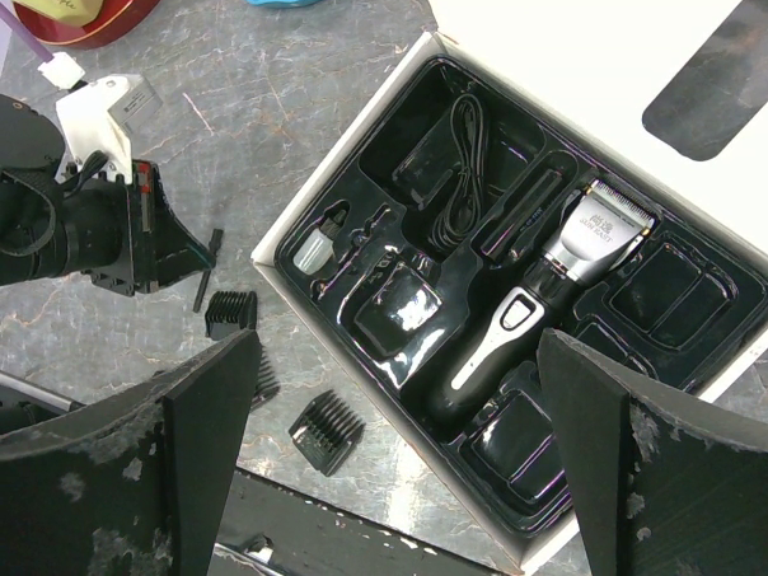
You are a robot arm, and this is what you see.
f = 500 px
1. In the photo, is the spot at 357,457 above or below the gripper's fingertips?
below
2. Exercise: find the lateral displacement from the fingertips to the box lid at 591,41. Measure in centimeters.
11.3 cm to the right
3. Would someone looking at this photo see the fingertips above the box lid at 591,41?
no
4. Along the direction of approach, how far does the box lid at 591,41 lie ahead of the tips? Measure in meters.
0.210 m
